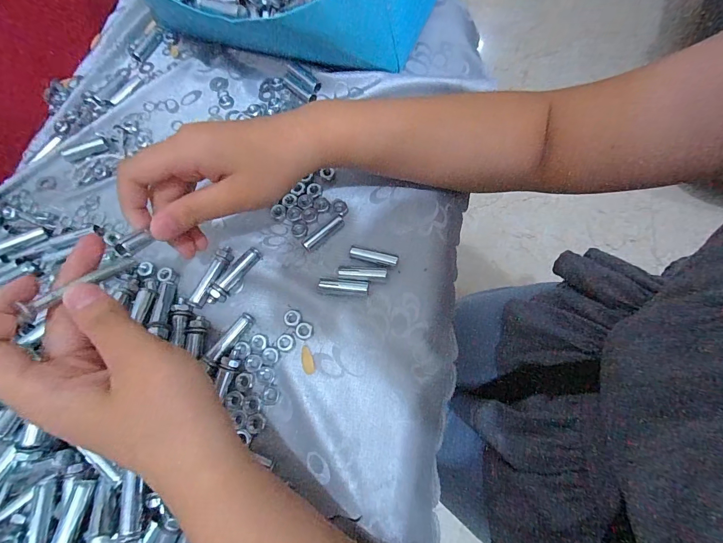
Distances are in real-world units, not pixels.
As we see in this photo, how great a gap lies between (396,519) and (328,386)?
0.10m

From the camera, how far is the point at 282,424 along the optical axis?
247 millimetres

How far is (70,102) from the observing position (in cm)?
35.0

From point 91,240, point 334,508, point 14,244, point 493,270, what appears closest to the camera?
point 91,240

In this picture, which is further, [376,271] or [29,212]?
[29,212]

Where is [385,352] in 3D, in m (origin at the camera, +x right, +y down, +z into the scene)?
(0.018, 0.062, 0.263)

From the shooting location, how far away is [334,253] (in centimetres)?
28.9

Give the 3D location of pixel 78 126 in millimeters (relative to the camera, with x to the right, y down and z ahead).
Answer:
(-283, -145, 345)

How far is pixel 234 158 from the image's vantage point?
211 millimetres

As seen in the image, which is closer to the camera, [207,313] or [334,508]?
[334,508]

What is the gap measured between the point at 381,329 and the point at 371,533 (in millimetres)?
132

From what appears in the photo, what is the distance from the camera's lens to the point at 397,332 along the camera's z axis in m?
0.27

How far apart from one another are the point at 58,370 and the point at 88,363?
0.01 m

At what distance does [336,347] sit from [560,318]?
0.931 feet

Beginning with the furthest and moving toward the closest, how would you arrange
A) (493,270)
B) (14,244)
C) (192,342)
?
(493,270)
(14,244)
(192,342)

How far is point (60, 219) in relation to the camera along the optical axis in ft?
1.02

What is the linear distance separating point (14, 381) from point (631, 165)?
0.38 meters

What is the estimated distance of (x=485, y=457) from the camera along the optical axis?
0.40 metres

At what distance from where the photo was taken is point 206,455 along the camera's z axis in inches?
6.19

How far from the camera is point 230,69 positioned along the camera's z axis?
0.36 metres

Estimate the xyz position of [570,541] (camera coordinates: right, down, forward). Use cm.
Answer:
(19.8, 25.5, 32.6)

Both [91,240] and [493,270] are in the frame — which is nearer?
[91,240]

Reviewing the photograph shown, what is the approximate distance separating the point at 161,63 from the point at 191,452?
39.5cm
